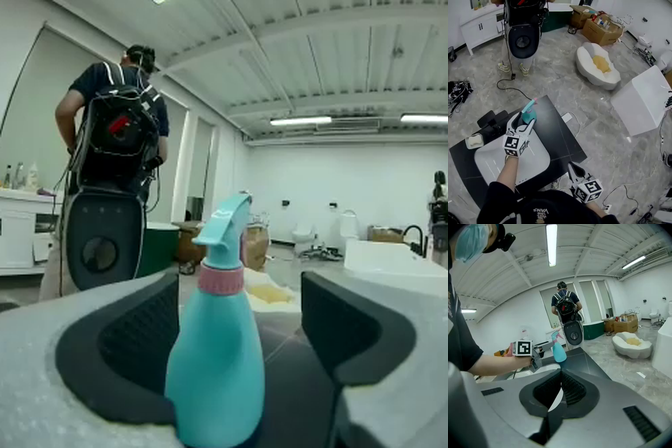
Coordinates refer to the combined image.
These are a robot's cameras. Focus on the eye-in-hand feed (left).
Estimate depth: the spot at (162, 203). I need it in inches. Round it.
128

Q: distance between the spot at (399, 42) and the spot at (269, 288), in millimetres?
3124

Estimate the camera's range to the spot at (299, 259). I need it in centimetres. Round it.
376

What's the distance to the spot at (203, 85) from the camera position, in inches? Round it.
119

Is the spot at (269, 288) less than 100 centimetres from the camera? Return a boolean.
False

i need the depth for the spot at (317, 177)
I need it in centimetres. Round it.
430

